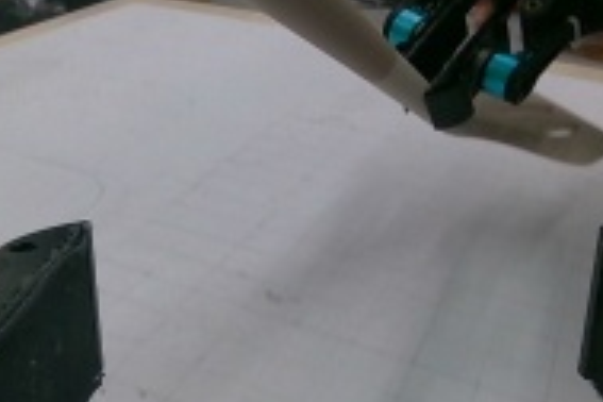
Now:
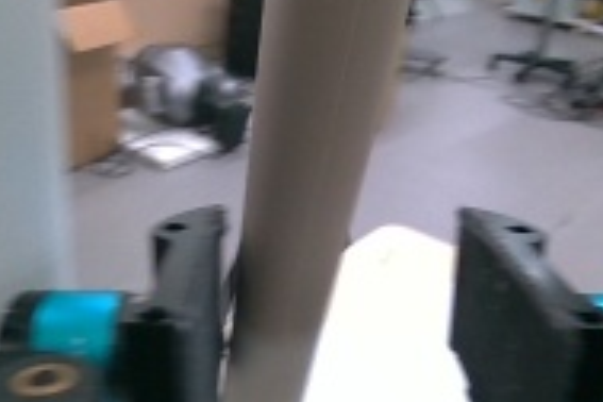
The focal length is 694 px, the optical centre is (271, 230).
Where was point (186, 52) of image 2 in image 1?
out of view
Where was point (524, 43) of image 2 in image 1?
out of view
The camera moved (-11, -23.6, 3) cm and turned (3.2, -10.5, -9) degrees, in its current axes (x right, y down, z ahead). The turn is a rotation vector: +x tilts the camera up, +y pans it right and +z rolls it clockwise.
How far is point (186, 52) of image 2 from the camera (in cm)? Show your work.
In image 1: out of view, so can't triangulate
Depth by eye ≈ 255.2 cm
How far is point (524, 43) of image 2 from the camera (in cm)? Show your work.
In image 1: out of view, so can't triangulate
Depth by eye ≈ 451.0 cm
